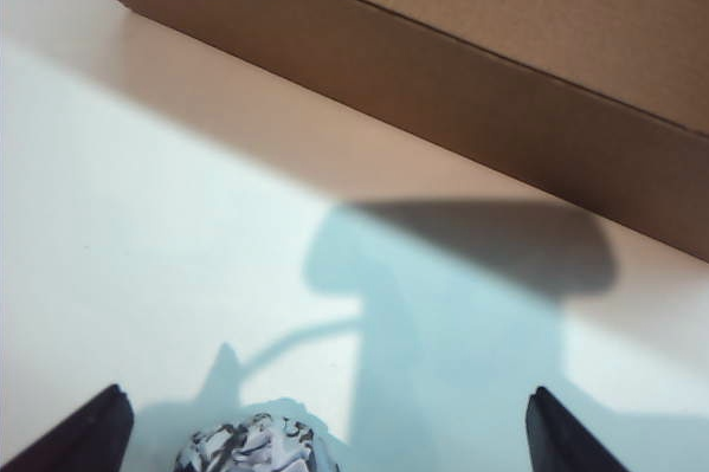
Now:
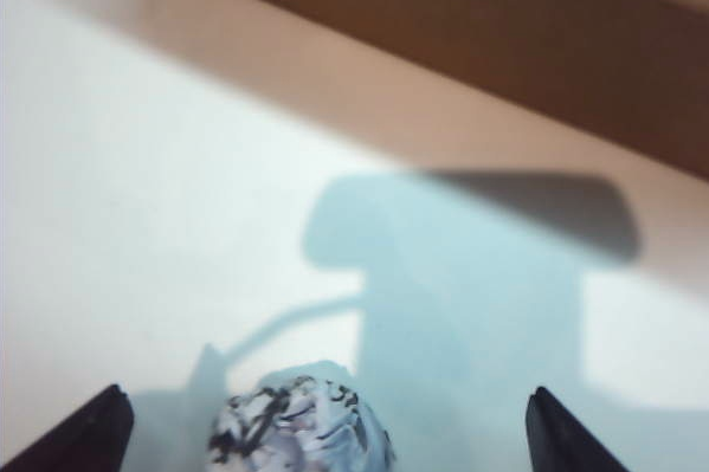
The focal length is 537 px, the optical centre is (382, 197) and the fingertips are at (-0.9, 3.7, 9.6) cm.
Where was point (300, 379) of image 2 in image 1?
[257, 416]
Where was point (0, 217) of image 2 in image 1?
out of view
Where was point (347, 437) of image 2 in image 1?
[299, 470]
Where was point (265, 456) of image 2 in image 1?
out of view
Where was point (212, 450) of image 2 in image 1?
out of view
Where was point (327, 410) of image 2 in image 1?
[282, 445]
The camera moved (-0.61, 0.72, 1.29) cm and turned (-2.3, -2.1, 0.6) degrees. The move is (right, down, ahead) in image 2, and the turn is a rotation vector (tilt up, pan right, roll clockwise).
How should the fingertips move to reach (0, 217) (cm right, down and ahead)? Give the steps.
Match in image 1: out of view, so can't triangulate
Depth by eye ≈ 15.3 cm
Right of the camera = (x - centre x) * depth / focal length = (0 - 382) * 15.3 / 537 = -10.9 cm
Down from the camera = (y - centre y) * depth / focal length = (217 - 197) * 15.3 / 537 = 0.6 cm
Offset = (right, down, depth) - fingertips = (-10.9, 0.6, 15.3) - (-0.9, 3.7, 9.6) = (-10.0, -3.1, 5.7) cm
Would closing now pinch that exact spot? no
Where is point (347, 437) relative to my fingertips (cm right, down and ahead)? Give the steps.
Match in image 1: (299, 470)
Lens distortion: small
Corrected for the turn = (299, 470) rotated by (2.3, 2.1, -0.6) degrees = (323, 443)
Disparity in x = 323 - 347 = -24 px
Pixels from centre = 323 - 382 = -59 px
Depth = (focal length * move right - pixels from centre * move ahead) / disparity = (537 * (-0.61) - (-59) * 1.29) / (-24) = (-327.57 - (-76.11)) / (-24) = -251.46 / (-24) = 10.5 cm
Right of the camera = (x - centre x) * depth / focal length = (347 - 382) * 10.5 / 537 = -0.7 cm
Down from the camera = (y - centre y) * depth / focal length = (437 - 197) * 10.5 / 537 = 4.7 cm
Offset = (right, down, depth) - fingertips = (-0.7, 4.7, 10.5) - (-0.9, 3.7, 9.6) = (0.2, 1.0, 0.9) cm
Would closing now pinch that exact spot? maybe
